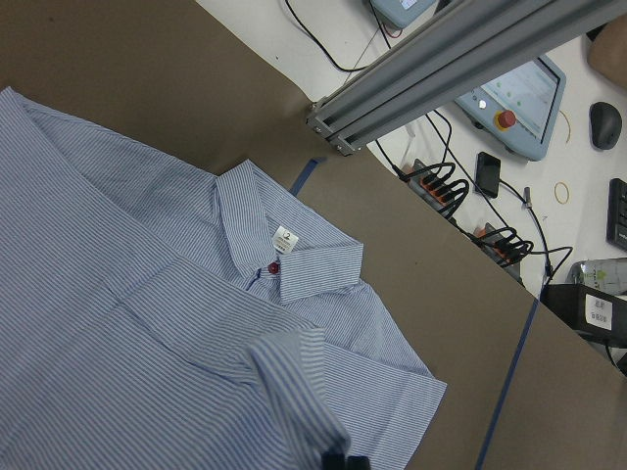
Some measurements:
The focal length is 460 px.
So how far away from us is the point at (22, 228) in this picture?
37.7 cm
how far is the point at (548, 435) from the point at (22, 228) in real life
70.4 cm
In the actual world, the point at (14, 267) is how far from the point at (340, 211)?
32.3 cm
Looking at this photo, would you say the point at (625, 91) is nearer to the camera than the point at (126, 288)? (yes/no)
no
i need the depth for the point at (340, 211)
53.0 cm
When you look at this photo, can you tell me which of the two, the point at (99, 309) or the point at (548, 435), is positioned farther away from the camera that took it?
the point at (548, 435)
